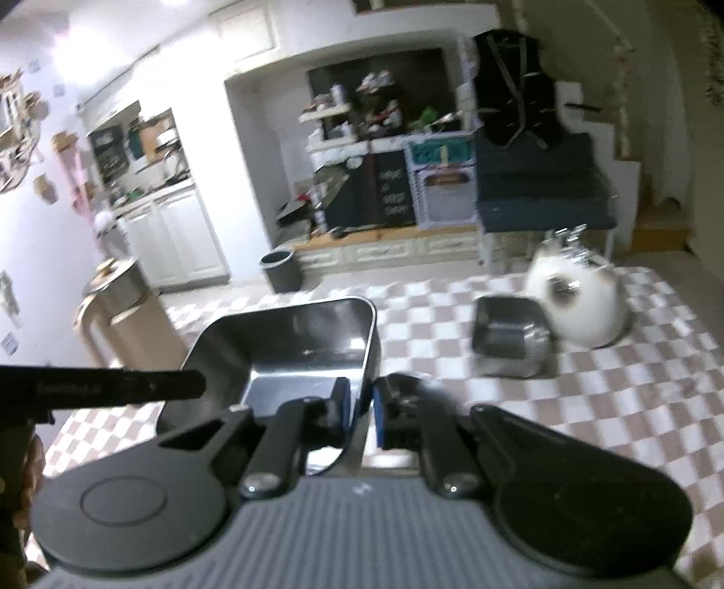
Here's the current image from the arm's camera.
Of the grey waste bin at <282, 271> and the point at <436, 140>, the shallower in depth is the point at <436, 140>.
When the point at <289, 108> and the point at <523, 309> are compared by camera distance, the farther is the point at <289, 108>.
From the viewpoint of this photo, the point at <294, 225> is 2.41 m away.
The distance separating the point at <436, 140> and the grey waste bin at <282, 271> is roughly 1.26 m.
Seen from the camera, the point at <301, 405> lies at a depth of 0.09 m.
The distance separating the point at <380, 129> and the point at <301, 405> is roughly 2.09 m.
